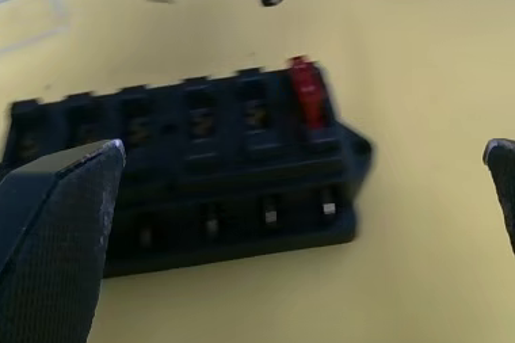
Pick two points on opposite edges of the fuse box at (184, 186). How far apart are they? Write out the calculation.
Physical size ≈ 4.9 cm
Edge pixels: (169, 85), (197, 263)
Size in pixels = √((197 − 169)² + (263 − 85)²) = 180 px
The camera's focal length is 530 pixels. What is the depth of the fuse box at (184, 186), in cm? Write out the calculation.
Depth = focal length × physical size / size in pixels = 530 × 4.9 / 180 = 14.4 cm
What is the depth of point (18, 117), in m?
0.149
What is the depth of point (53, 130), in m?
0.146
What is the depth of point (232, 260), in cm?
14.5
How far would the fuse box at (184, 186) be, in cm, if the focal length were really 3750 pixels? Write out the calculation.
Depth = focal length × physical size / size in pixels = 3750 × 4.9 / 180 = 102.1 cm
